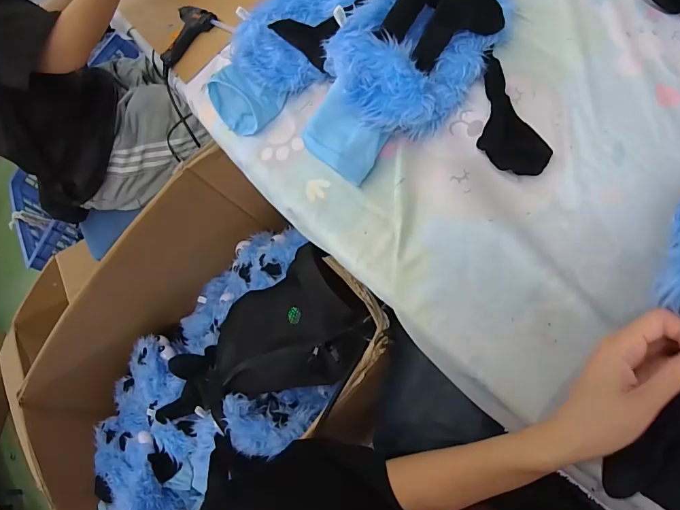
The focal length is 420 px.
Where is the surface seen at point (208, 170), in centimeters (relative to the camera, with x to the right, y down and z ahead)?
(-20.4, -12.4, 60.9)

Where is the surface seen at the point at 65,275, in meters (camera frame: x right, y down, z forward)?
(-0.803, 0.079, 1.021)

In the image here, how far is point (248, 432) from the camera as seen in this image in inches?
19.65

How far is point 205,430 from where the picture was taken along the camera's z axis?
1.843 feet

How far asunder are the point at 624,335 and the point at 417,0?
1.087 feet

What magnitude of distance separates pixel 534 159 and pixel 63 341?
77.8 centimetres

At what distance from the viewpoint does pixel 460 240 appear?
12.92 inches

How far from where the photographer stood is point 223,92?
45.0cm

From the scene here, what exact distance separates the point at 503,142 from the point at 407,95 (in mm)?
96

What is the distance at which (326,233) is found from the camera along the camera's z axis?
1.289 ft

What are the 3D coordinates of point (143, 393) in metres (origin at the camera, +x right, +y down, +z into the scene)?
(-0.359, 0.251, 0.664)

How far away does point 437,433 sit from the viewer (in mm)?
433

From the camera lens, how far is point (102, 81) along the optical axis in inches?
26.82

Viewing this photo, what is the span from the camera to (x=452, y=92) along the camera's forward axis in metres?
0.365

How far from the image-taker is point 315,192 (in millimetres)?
404

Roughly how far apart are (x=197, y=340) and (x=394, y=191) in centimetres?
54.0
